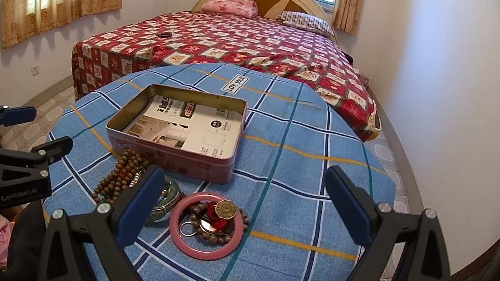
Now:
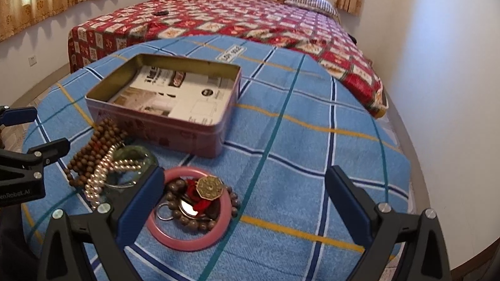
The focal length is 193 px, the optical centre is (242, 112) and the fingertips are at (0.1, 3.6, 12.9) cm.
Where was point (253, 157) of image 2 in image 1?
[259, 183]
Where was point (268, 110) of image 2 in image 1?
[271, 140]
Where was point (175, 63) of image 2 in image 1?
[186, 95]
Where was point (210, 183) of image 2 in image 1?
[226, 206]
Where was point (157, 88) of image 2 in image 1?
[170, 118]
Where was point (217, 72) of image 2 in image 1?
[224, 105]
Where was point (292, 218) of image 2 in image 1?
[291, 232]
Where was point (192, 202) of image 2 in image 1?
[211, 221]
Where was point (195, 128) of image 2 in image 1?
[211, 161]
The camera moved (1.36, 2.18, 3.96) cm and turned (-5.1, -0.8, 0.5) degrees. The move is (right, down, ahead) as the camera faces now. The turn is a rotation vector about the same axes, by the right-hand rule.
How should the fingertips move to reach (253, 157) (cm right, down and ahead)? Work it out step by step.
Match in image 1: (259, 183)
Lens distortion: small
With the camera's turn undone = (259, 183) rotated by (5.1, 0.8, -0.5) degrees = (262, 164)
Disparity in x = 262 - 253 = 9 px, too small to triangulate
Depth by eye ~ 20.9 cm
Right of the camera = (x - centre x) * depth / focal length = (253 - 242) * 20.9 / 193 = 1.2 cm
Down from the camera = (y - centre y) * depth / focal length = (157 - 112) * 20.9 / 193 = 4.9 cm
Offset = (right, down, depth) - fingertips = (1.2, 4.9, 20.9) - (0.1, 3.6, 12.9) = (1.1, 1.3, 8.0) cm
Between the fingers? no
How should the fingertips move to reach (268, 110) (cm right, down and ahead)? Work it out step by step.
Match in image 1: (271, 140)
Lens distortion: too large to triangulate
Depth by eye ~ 28.0 cm
Right of the camera = (x - centre x) * depth / focal length = (268 - 242) * 28.0 / 193 = 3.8 cm
Down from the camera = (y - centre y) * depth / focal length = (110 - 112) * 28.0 / 193 = -0.3 cm
Offset = (right, down, depth) - fingertips = (3.8, -0.3, 28.0) - (0.1, 3.6, 12.9) = (3.7, -3.9, 15.1) cm
Between the fingers? no
